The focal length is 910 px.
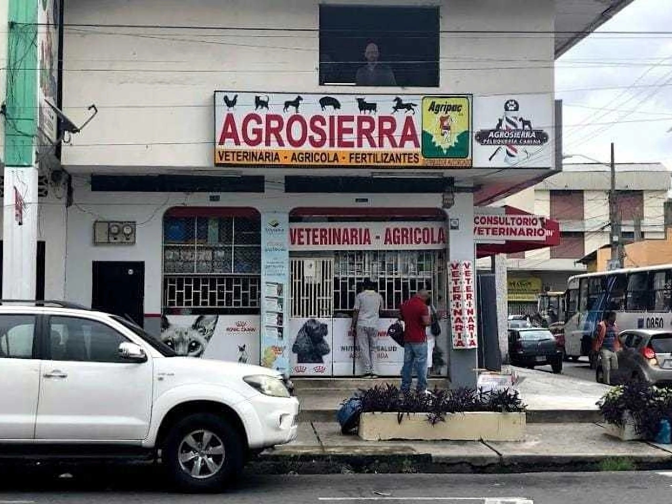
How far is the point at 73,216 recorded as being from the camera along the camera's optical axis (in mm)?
15624

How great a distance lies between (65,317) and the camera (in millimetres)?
8921

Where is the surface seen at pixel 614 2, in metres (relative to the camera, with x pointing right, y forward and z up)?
(5.04, 16.42, 4.52)

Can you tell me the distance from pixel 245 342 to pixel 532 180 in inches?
233

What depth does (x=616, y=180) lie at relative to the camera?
5619cm

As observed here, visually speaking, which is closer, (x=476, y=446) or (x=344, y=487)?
(x=344, y=487)

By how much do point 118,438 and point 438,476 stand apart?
3826mm

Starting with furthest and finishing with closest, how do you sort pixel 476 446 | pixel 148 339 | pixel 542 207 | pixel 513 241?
pixel 542 207 > pixel 513 241 > pixel 476 446 > pixel 148 339

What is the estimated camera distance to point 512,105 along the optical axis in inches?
600

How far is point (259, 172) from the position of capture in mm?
15367

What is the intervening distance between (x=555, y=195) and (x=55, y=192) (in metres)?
45.1

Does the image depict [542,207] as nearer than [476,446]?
No

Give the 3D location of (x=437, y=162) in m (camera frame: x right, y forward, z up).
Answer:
(1.68, 14.98, 1.48)

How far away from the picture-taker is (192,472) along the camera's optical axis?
8.80 meters

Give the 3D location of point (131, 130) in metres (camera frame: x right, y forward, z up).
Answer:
(-3.33, 14.77, 1.98)

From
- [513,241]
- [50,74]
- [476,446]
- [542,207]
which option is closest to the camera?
[476,446]

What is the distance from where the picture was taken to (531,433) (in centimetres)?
1309

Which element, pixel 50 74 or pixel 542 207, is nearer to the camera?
pixel 50 74

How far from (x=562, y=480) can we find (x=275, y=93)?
7794mm

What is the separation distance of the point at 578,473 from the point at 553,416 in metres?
3.44

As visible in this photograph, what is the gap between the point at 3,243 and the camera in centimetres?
1344

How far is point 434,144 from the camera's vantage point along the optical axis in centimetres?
1499

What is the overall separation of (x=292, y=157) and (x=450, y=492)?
6993 mm
